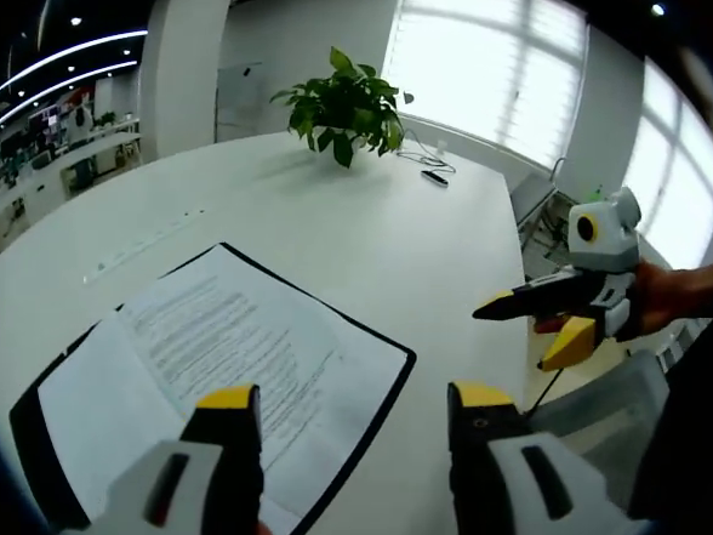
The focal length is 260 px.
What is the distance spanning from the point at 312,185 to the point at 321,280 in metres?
0.354

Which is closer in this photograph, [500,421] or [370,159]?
[500,421]

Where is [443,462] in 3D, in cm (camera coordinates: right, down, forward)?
(7.7, 17.1, 16.7)

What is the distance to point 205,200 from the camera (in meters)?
0.463

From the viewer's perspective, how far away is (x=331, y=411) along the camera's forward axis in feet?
0.612

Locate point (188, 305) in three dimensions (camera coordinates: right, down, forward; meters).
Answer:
(-0.191, 0.043, 0.244)

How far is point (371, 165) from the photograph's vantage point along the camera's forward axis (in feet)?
2.768

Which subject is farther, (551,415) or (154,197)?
(154,197)

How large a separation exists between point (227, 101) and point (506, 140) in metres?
3.248

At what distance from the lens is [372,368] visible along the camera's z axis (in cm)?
22.5

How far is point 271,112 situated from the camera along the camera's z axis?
2413mm

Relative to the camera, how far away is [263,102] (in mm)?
2373

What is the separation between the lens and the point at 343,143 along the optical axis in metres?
0.635

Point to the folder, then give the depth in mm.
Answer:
(229, 343), 220 mm

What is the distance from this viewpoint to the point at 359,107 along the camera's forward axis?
2.024ft

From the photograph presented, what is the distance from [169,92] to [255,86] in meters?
1.085

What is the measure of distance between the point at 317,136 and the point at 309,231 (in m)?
0.388

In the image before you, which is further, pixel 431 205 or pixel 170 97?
pixel 170 97
